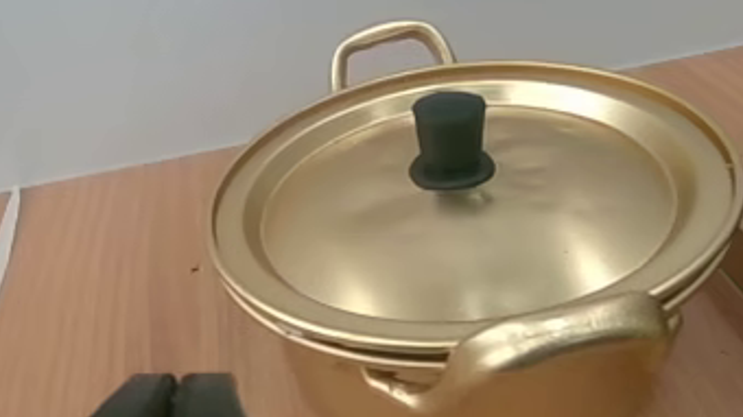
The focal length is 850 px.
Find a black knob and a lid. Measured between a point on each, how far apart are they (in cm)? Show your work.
Black knob: at (453, 162), depth ≈ 27.4 cm
Lid: at (433, 201), depth ≈ 26.8 cm
Offset in the image plane ≈ 1.5 cm
Depth offset = 27.4 - 26.8 = 0.6 cm
Straight-line distance = √(offset in the image plane² + depth offset²) = √(1.5² + 0.6²) = 1.6 cm
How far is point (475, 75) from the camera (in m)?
0.34
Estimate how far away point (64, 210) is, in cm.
47.1
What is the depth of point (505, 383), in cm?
22.7
